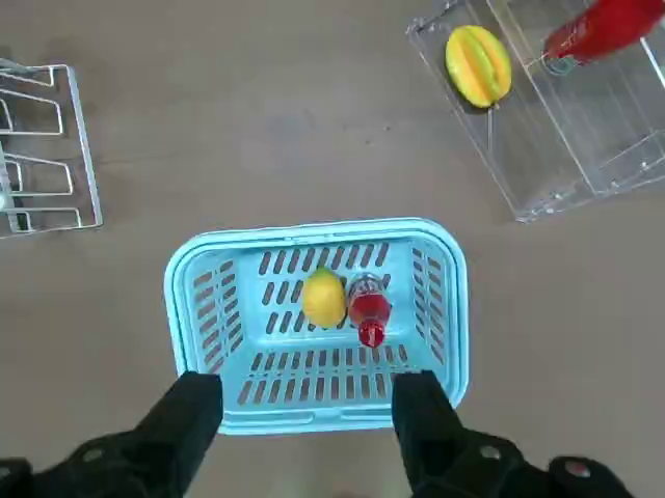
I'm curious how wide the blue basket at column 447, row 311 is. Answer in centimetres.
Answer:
32.2 centimetres
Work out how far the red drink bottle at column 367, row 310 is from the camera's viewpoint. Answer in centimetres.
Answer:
46.0 centimetres
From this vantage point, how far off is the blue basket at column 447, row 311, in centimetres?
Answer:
44.3 centimetres
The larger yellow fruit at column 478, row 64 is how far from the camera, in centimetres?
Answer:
49.0 centimetres
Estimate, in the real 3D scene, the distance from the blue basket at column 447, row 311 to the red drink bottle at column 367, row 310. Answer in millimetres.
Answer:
89 millimetres
